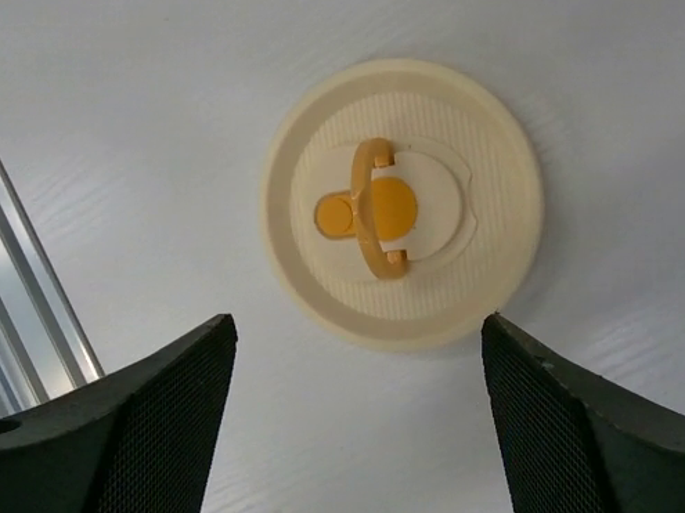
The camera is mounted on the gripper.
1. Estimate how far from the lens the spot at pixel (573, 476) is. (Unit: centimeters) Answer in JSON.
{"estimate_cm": 8.4}
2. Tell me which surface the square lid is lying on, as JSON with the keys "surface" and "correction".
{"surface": "a plain pale grey or white surface", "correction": "The lid is round, not square."}
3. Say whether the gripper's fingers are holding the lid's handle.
No, the fingers aren't holding the handle.
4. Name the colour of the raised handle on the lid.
Orange
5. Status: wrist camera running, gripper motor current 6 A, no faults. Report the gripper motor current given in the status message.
The gripper motor current is 6 A.
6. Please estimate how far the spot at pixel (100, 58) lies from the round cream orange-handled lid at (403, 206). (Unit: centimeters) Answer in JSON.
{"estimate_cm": 17.9}
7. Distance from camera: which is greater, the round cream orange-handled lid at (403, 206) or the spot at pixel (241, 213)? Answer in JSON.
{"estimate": "spot at pixel (241, 213)"}
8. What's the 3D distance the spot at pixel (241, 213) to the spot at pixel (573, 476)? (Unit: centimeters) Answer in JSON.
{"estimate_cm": 19.9}
